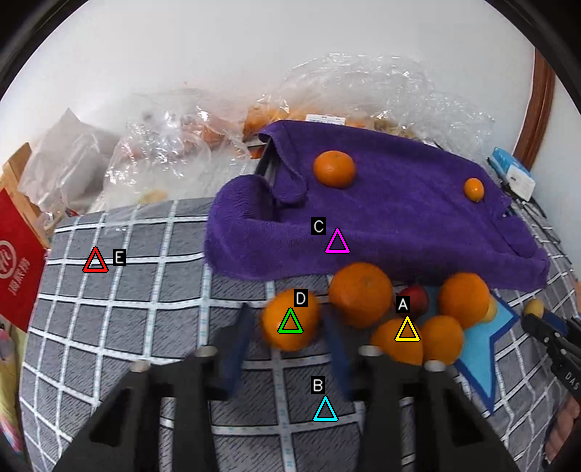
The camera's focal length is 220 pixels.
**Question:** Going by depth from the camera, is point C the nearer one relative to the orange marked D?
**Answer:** No

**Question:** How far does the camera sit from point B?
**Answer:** 9.8 centimeters

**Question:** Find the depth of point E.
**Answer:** 14.7 centimeters

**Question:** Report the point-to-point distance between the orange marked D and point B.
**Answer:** 5.5 centimeters

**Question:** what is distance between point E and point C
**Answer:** 20.3 centimeters

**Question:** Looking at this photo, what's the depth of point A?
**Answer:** 10.2 centimeters

